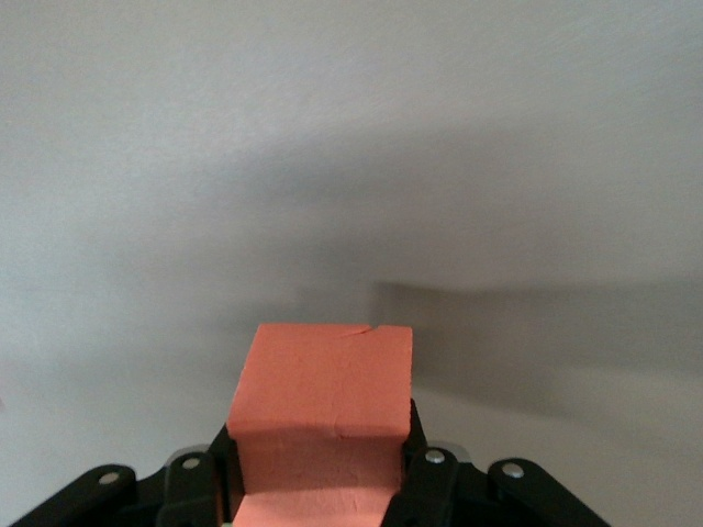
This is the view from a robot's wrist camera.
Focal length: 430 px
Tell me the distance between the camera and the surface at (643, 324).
I'd estimate 18.4 centimetres.
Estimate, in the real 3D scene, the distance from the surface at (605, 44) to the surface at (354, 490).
Around 18.3 centimetres, point to point.
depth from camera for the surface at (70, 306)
The depth is 33.2 centimetres.
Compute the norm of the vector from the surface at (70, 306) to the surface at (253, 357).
About 25.1 centimetres, straight-line.
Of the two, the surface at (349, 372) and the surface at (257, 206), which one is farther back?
The surface at (257, 206), I'd say.
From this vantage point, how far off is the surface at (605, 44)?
The camera is 15.4 centimetres from the surface at (605, 44).
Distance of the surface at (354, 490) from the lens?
It's about 14.4 centimetres away.
